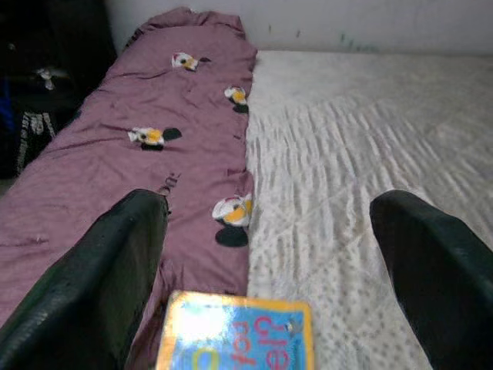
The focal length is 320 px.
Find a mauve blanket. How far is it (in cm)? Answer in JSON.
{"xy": [91, 165], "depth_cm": 68.4}
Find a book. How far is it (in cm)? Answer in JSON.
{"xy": [212, 331], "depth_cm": 38.8}
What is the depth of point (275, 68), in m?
1.14
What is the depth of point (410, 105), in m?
0.93
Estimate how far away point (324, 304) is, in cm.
44.9
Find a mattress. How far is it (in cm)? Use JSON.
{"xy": [348, 127], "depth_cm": 82.5}
